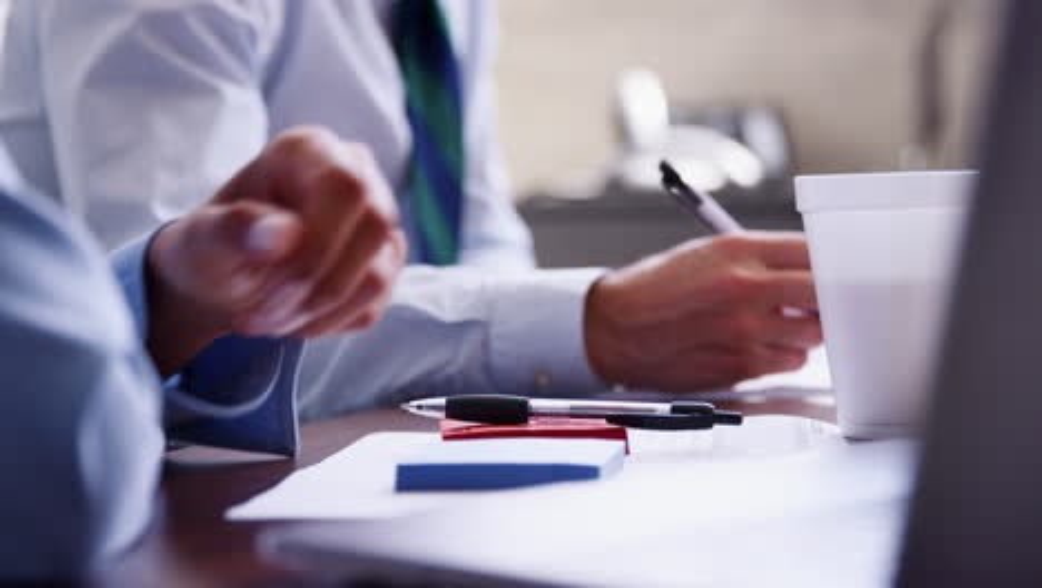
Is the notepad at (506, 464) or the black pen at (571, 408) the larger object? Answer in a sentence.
In the comparison of the black pen at (571, 408) and the notepad at (506, 464), the larger is the black pen.

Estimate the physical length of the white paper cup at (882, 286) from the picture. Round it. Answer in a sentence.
The true length of the white paper cup at (882, 286), not its pixel size, is 10 cm.

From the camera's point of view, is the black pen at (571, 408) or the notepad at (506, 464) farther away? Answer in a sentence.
Out of the notepad at (506, 464) and the black pen at (571, 408), the one further from the camera is the black pen.

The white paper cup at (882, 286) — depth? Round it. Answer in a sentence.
The white paper cup at (882, 286) appears at a camera distance of 73 cm.

